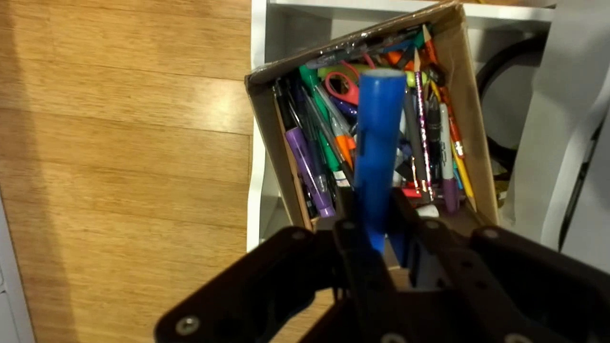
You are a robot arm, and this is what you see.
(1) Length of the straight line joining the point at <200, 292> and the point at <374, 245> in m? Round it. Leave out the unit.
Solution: 0.09
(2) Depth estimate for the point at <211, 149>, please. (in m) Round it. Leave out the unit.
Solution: 0.97
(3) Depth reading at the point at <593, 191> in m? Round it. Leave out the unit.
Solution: 0.28
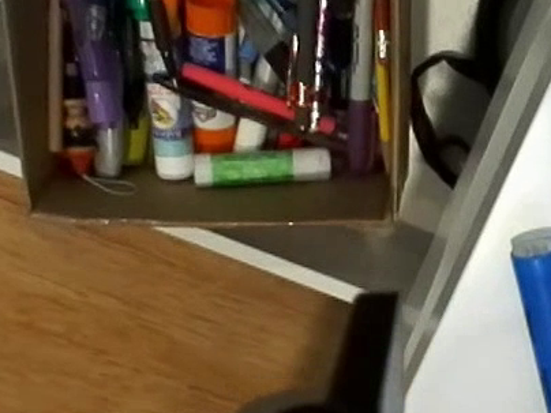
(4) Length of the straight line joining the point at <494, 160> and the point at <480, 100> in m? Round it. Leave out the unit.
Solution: 0.23
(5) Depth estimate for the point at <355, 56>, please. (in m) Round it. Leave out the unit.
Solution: 0.58
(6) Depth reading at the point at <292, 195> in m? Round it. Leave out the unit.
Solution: 0.60
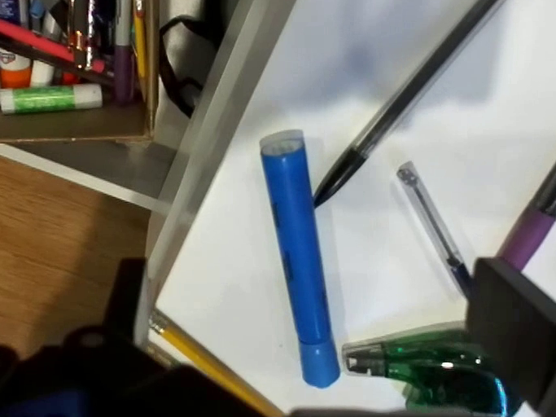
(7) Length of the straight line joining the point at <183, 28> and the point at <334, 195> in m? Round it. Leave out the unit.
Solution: 0.41
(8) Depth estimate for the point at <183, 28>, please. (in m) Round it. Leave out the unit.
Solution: 0.60
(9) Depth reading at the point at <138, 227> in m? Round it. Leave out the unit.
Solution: 1.07
